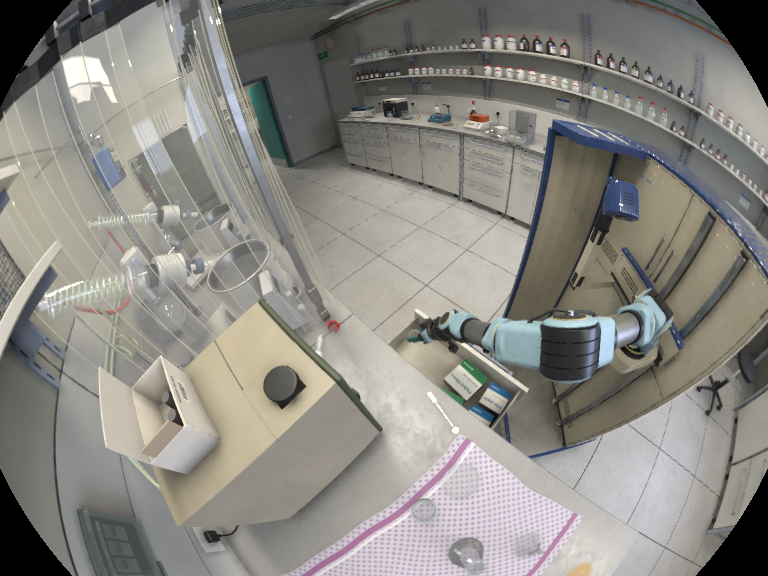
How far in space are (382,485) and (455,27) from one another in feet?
13.014

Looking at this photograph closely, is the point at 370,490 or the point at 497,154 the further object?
the point at 497,154

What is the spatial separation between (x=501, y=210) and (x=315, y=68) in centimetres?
481.2

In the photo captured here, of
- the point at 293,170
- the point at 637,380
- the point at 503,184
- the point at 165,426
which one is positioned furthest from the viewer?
the point at 293,170

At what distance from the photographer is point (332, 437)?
1.230ft

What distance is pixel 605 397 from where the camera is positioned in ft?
2.248

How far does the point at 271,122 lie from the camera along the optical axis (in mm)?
4143

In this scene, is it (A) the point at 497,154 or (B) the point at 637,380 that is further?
(A) the point at 497,154

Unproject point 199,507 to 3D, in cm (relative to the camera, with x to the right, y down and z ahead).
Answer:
(-24.5, 29.2, 18.4)

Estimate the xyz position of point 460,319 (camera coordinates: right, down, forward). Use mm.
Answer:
(183, 76, 592)

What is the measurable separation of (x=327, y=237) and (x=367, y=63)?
323.2 cm

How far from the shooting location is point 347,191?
3.526 metres

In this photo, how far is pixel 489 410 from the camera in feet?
2.817

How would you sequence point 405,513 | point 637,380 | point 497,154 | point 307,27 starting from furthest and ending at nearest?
point 307,27
point 497,154
point 637,380
point 405,513

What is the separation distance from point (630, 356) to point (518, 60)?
3047 mm

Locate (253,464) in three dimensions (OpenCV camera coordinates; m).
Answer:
(-0.165, 0.223, 0.240)

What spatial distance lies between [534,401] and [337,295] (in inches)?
67.14

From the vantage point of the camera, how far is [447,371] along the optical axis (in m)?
1.010

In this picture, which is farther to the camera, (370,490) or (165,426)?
(370,490)

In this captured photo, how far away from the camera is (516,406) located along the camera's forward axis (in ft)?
3.934

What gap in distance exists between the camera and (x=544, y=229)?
2.792 ft

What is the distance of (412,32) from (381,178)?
2359 mm

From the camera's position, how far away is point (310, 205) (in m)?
3.415
